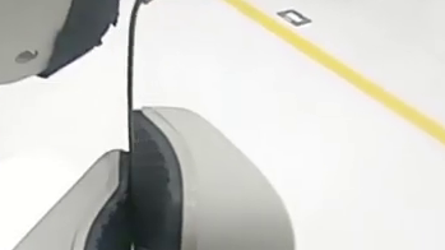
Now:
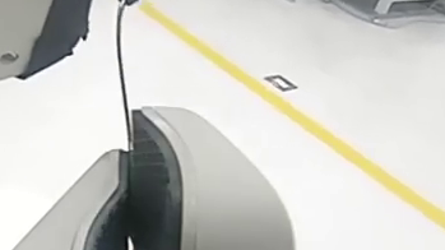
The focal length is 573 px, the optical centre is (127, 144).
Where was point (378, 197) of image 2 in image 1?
[397, 130]
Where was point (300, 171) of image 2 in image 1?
[317, 108]
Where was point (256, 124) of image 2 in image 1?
[270, 62]
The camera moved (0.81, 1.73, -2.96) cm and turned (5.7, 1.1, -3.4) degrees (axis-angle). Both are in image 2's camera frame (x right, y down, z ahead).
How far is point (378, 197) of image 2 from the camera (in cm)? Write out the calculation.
Same point in image 1: (397, 130)
Lens distortion: small
Without the rotation = (397, 130) rotated by (-5.7, -1.1, 3.4) degrees = (383, 203)
Parallax in y = 203 − 197 = 6 px, too small to triangulate
Depth by eye ≈ 205.6 cm
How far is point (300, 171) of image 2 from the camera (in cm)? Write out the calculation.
Same point in image 1: (317, 108)
Lens distortion: small
Without the rotation = (317, 108) rotated by (-5.7, -1.1, 3.4) degrees = (305, 176)
Parallax in x = 305 − 300 = 5 px, too small to triangulate
Depth by eye ≈ 206.5 cm
